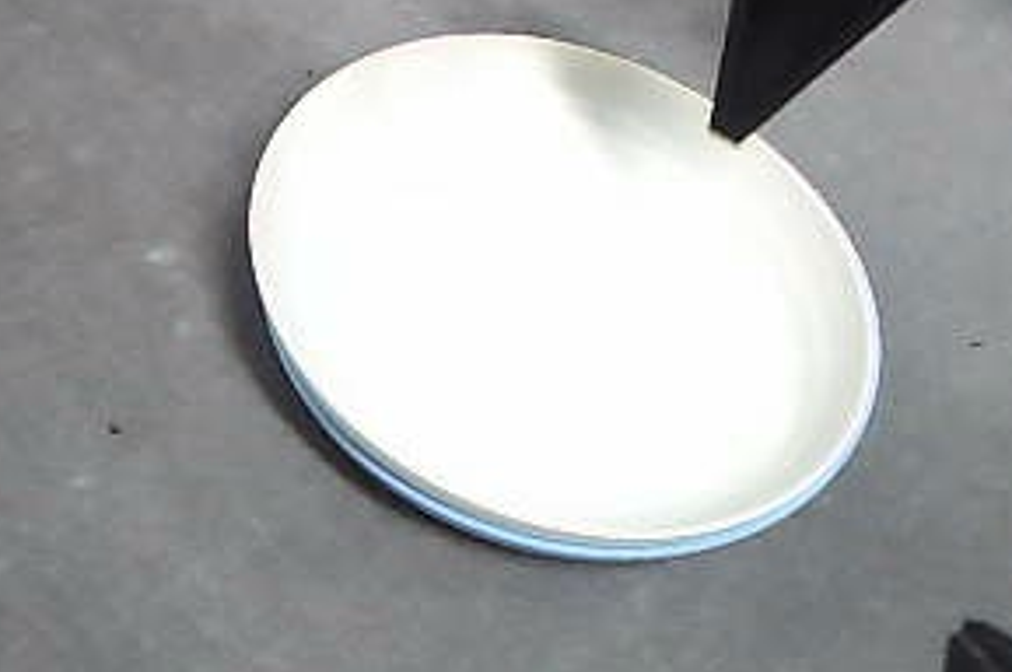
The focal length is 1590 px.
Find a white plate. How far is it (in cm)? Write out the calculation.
Location: (583, 320)
Opposite edges: (257, 179), (862, 421)
Apparent size = sqrt((862 - 257)^2 + (421 - 179)^2) = 652 px
Physical size ≈ 20.2 cm
Depth = focal length * physical size / apparent size = 1590 * 20.2 / 652 = 49.3 cm
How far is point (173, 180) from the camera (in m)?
0.54
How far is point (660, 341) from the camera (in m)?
0.52
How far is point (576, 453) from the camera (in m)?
0.49
